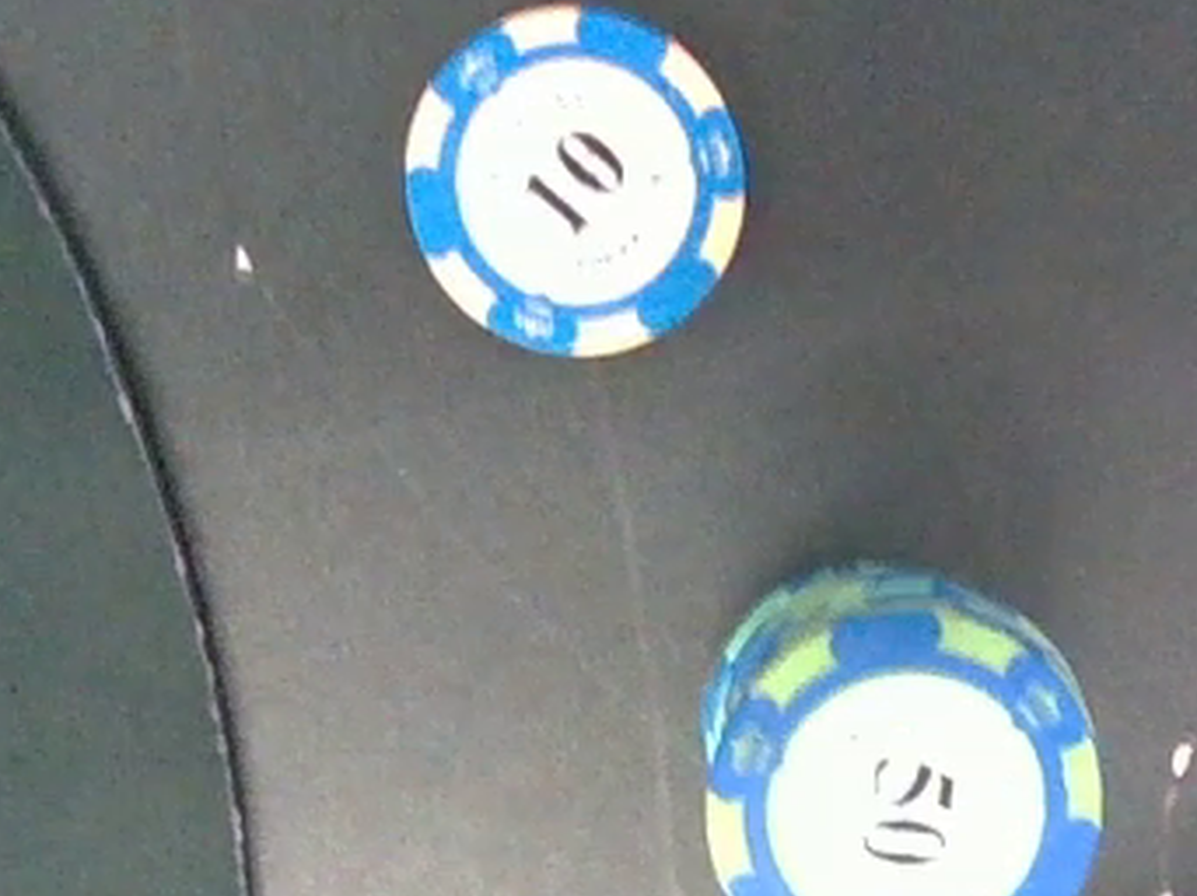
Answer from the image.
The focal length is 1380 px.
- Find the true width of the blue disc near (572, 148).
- Somewhere near 3.9cm.
